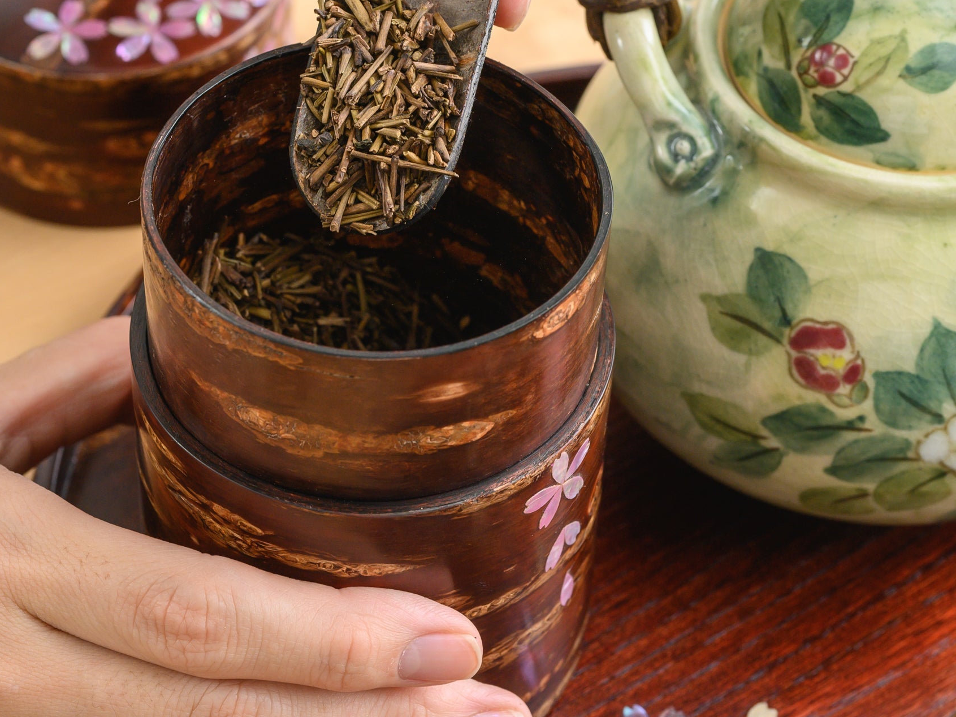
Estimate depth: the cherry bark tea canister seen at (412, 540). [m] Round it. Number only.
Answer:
0.28
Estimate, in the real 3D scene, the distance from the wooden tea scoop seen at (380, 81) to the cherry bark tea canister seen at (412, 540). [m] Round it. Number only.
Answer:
0.07
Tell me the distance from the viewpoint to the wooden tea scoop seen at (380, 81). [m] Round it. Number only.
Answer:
0.31
